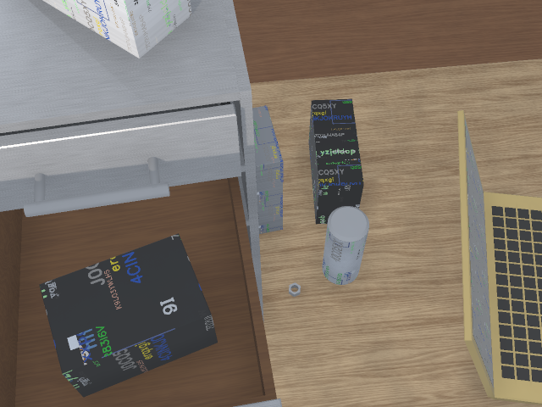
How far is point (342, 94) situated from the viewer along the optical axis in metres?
1.11

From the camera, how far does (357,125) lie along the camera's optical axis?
1.08m

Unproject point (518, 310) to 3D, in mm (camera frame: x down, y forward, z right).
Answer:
(146, 886, 338)

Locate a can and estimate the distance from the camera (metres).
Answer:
[345, 244], 0.820 metres

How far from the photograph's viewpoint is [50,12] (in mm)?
533

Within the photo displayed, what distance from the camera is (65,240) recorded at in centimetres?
63.1

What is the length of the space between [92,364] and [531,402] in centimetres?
58.2

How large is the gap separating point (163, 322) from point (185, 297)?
27 millimetres

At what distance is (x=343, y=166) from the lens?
906mm

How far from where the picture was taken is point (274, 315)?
90.1cm

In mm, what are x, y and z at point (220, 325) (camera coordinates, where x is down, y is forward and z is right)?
(109, 582, -45)

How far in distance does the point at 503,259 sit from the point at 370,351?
238 mm

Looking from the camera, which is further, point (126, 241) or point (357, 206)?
point (357, 206)

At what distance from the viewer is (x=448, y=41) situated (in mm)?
2437

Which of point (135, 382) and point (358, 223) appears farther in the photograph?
point (358, 223)

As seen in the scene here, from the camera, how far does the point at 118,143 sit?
1.615 ft

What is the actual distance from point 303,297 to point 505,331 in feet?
0.90

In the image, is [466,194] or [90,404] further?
[466,194]
